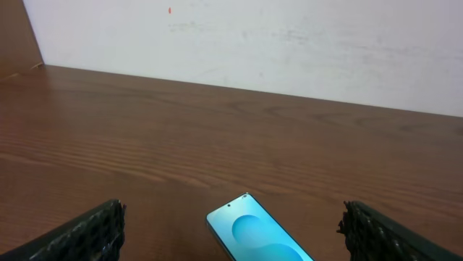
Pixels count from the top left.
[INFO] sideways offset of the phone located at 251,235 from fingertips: 2.0cm right
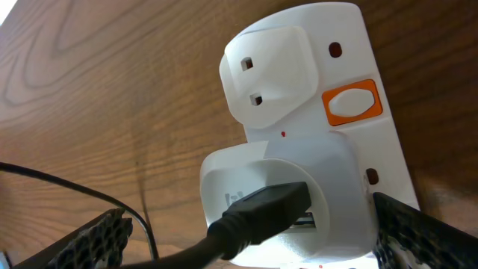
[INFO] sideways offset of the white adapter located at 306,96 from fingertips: 3.0cm right
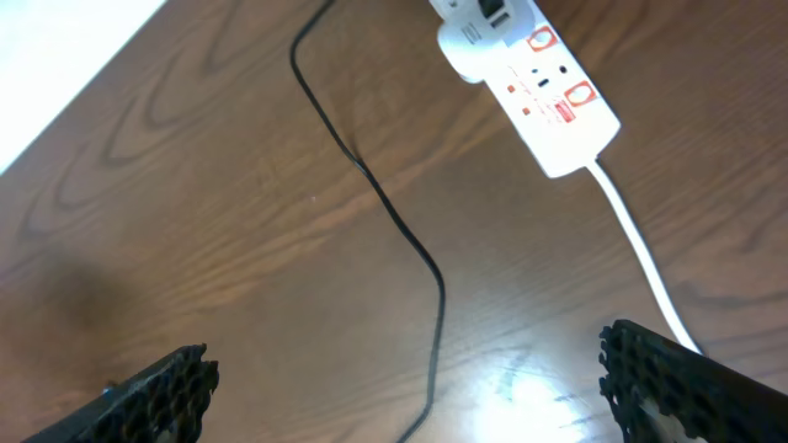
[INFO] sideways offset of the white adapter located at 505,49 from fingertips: 8.4cm right
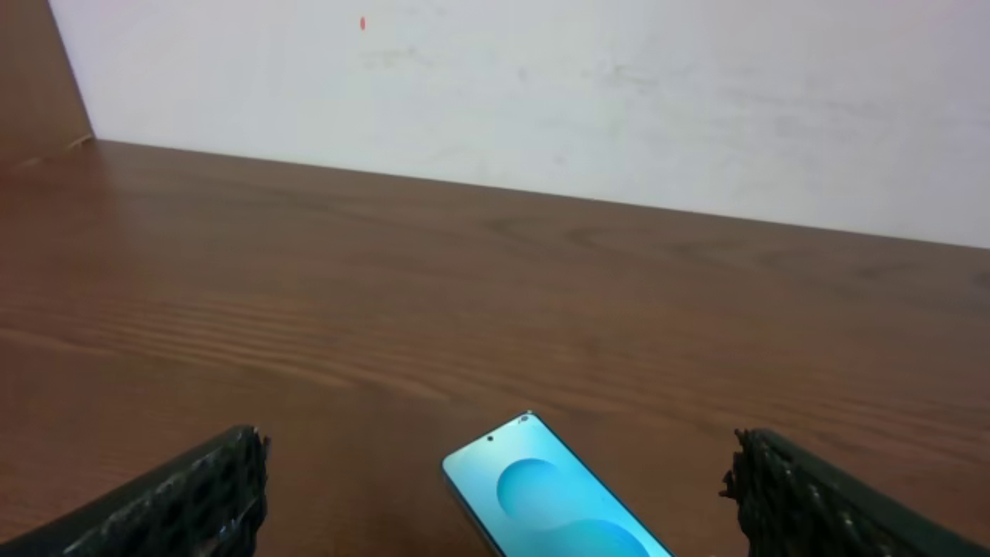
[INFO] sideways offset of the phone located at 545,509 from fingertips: 2.4cm right
